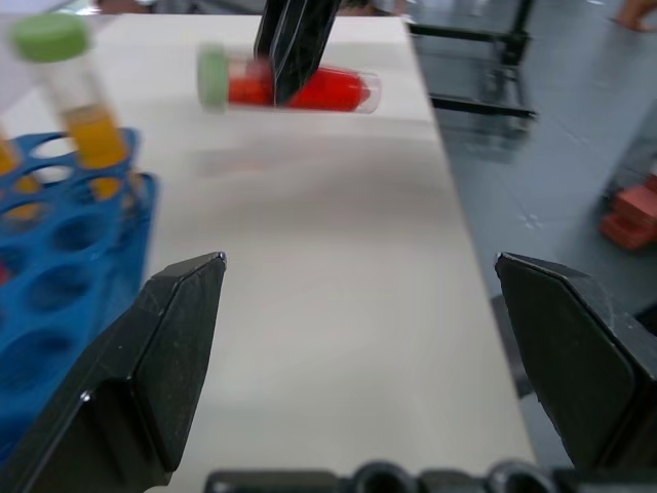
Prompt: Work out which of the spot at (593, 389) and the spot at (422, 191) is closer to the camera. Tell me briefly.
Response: The spot at (593, 389) is nearer.

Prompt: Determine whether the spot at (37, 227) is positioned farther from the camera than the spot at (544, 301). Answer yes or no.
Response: yes

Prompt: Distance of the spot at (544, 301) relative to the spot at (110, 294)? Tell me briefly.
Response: Somewhere around 16.6 centimeters.

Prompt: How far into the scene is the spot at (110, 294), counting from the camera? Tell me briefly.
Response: Roughly 17.3 centimeters.

